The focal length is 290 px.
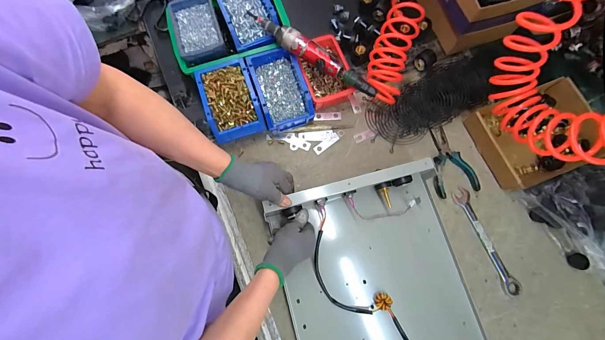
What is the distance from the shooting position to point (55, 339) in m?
0.18

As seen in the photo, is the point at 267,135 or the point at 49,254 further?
the point at 267,135

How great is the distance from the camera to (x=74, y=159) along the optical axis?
220 millimetres

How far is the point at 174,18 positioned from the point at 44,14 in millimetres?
442

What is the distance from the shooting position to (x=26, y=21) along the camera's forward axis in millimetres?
220

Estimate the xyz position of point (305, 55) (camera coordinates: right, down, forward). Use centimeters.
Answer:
(0.6, -22.7, 57.8)

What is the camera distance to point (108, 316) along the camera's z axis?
210 mm

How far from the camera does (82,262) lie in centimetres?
20.4

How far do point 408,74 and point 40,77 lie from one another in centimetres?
65.6

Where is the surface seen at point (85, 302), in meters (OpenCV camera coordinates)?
(-0.147, 0.090, 0.197)

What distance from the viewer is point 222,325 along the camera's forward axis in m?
0.39

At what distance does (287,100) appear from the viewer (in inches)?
24.56

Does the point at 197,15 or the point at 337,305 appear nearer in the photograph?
the point at 337,305

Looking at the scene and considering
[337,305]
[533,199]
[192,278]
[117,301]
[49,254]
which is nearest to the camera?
[49,254]

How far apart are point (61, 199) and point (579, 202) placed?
78.3 centimetres

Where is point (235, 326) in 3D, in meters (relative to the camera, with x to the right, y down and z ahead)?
(-0.087, 0.205, 0.383)

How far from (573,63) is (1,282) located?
992 millimetres

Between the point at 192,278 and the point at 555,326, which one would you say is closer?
the point at 192,278

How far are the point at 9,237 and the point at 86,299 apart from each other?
0.199 feet

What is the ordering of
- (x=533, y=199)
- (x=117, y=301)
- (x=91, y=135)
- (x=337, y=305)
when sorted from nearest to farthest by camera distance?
(x=117, y=301)
(x=91, y=135)
(x=337, y=305)
(x=533, y=199)

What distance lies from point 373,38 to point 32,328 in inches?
27.47

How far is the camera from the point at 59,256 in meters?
0.19

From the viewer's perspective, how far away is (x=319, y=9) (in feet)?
2.36
